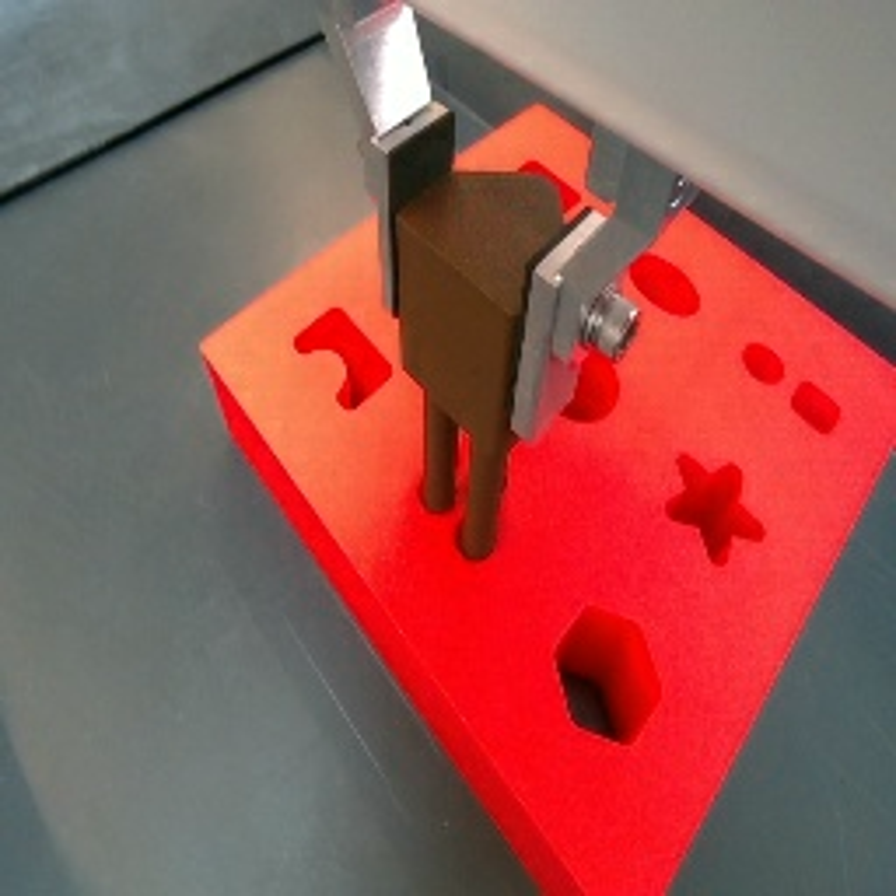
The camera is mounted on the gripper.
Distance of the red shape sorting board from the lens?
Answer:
204mm
